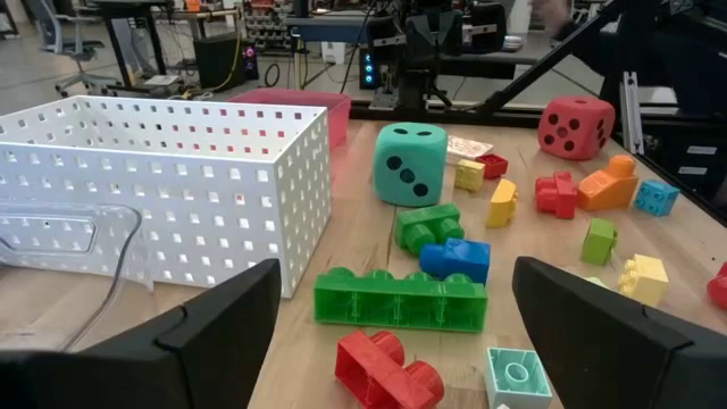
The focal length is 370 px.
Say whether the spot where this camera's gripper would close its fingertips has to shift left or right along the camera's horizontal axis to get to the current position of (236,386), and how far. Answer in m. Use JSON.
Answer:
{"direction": "left", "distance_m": 0.038}

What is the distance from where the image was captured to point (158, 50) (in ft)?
12.815

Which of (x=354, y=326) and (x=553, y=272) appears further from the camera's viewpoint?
(x=354, y=326)

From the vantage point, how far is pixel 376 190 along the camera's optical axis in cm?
44.0

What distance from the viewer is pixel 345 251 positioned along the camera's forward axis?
1.194ft

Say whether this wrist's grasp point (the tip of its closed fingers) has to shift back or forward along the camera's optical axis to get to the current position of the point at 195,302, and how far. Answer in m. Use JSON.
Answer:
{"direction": "back", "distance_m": 0.034}

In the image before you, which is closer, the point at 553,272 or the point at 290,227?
the point at 553,272

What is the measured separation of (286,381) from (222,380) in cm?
18.8

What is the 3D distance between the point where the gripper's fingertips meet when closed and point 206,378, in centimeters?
5.9

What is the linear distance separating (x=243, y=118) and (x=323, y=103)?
305mm

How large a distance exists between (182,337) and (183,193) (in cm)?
22.5

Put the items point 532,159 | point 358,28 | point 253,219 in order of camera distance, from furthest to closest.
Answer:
point 358,28, point 532,159, point 253,219

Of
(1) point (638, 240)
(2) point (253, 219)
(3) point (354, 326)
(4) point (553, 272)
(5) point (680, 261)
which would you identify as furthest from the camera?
(1) point (638, 240)

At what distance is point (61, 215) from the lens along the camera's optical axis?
0.293m

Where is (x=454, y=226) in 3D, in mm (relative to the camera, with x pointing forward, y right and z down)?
(355, 85, 18)

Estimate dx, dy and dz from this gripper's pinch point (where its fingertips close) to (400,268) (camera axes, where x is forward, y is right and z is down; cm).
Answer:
(23.2, 2.1, 3.7)

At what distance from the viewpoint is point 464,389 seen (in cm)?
23.7

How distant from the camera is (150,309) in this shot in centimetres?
29.4

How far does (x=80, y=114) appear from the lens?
382mm

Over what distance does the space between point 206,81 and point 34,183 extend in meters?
4.601

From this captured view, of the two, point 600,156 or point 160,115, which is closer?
point 160,115

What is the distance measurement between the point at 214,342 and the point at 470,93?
111.9 centimetres

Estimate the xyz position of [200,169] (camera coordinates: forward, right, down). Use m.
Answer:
(0.248, -0.112, -0.026)

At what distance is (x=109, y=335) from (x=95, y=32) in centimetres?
474.5

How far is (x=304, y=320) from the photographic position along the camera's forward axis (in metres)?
0.286

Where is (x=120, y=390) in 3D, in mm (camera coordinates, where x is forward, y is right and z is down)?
(47, -32, 24)

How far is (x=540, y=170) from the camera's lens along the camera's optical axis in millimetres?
533
